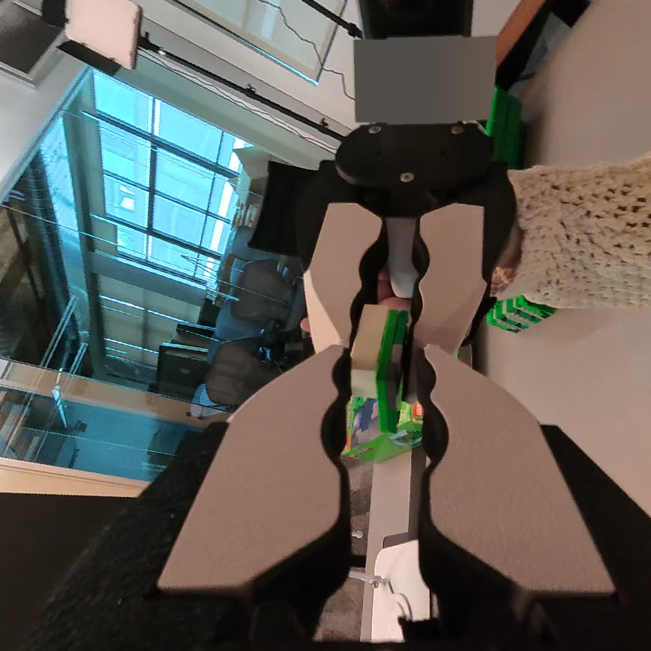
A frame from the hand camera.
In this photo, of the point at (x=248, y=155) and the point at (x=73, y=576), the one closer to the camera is the point at (x=73, y=576).
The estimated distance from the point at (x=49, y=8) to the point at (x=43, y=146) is two hundred eighty-four centimetres.
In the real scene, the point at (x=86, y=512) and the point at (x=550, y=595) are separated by sixty-nine centimetres, point to point.
